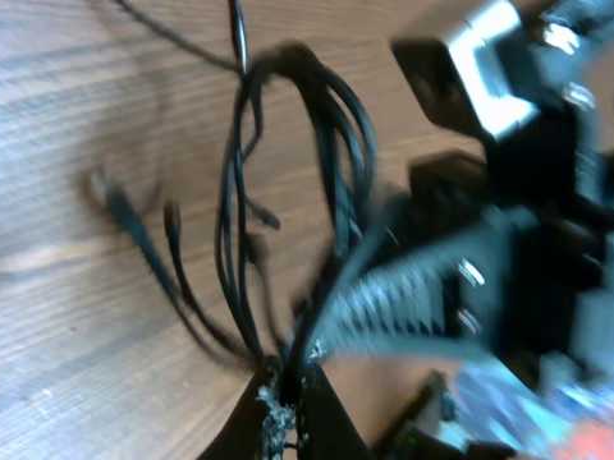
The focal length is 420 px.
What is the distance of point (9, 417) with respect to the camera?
22.3 cm

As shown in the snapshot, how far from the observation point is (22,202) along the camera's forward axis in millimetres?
219

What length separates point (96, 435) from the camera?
260mm

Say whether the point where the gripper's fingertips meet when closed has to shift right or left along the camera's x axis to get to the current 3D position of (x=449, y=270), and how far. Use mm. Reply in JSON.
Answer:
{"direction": "right", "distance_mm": 53}

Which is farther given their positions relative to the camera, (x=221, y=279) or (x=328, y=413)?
(x=221, y=279)

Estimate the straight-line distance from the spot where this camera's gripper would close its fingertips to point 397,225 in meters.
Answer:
0.083

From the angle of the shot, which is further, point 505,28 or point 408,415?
point 408,415

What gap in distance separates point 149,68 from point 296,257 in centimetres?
20.3

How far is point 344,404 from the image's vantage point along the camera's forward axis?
475 mm

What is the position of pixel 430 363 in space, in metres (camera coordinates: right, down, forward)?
(0.191, 0.207, 0.646)

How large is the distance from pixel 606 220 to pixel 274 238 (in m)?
0.264

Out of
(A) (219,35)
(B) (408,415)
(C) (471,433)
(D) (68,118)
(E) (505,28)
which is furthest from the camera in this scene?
(C) (471,433)

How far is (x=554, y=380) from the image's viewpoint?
0.147 metres

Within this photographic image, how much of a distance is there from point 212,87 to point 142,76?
56mm

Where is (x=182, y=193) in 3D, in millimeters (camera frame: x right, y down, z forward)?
(-89, -26, 294)

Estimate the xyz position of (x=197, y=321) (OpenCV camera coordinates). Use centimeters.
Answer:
(-8.3, 6.9, 31.3)

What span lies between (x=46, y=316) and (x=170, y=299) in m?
0.080

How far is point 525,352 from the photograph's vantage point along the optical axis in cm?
15.9

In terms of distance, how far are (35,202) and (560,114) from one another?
0.249 m

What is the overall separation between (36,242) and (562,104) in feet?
0.832

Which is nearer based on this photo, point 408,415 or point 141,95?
point 141,95

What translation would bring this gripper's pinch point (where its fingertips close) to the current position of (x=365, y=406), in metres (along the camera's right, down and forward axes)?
(0.075, 0.184, 0.415)

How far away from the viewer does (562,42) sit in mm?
122

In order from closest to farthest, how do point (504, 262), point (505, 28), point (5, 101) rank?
point (505, 28) → point (504, 262) → point (5, 101)

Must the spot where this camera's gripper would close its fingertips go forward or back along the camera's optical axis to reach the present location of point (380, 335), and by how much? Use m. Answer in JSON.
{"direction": "forward", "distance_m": 0.057}

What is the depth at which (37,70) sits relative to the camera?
8.65 inches

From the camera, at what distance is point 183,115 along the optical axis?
0.290m
